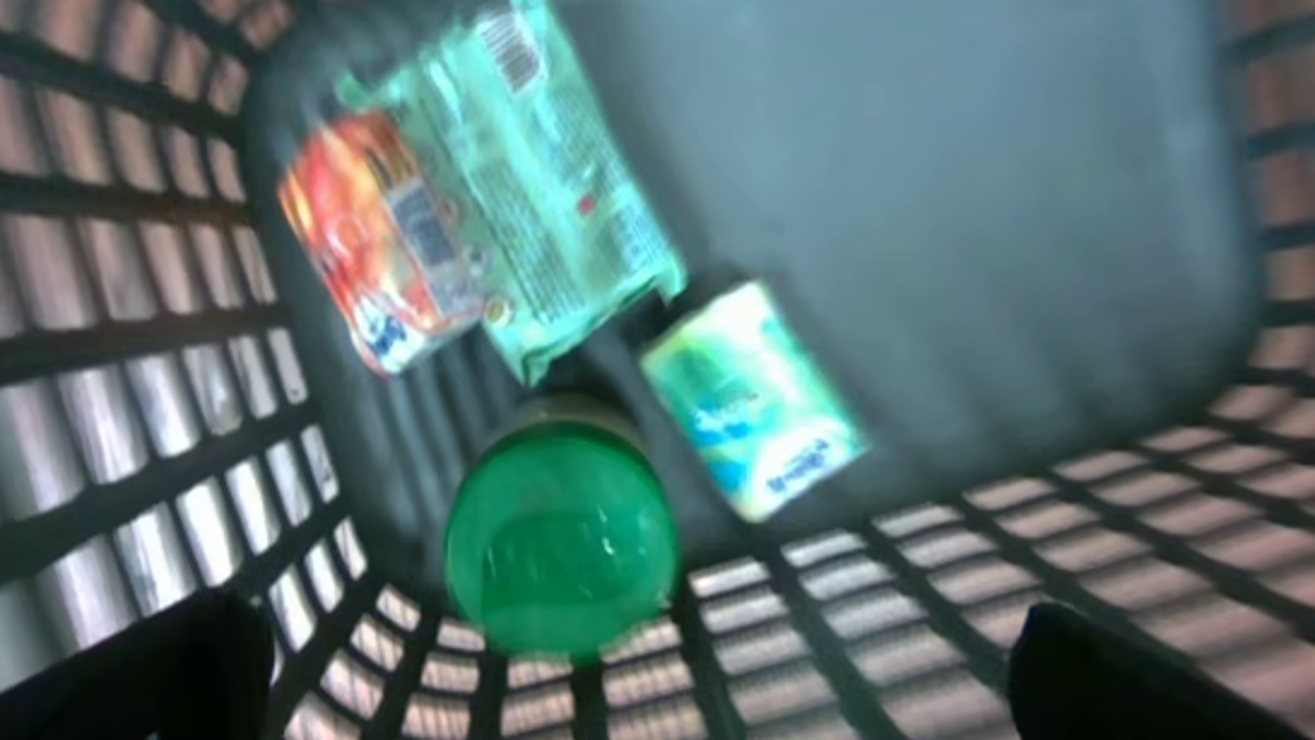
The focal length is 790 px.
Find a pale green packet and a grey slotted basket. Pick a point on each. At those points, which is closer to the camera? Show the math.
Pale green packet: at (490, 102), depth ≈ 26.6 cm
Grey slotted basket: at (97, 466), depth ≈ 17.4 cm
Comparison: 17.4 < 26.6
Answer: grey slotted basket
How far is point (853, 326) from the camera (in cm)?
30.5
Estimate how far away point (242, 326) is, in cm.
24.4
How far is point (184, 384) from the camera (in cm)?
21.0
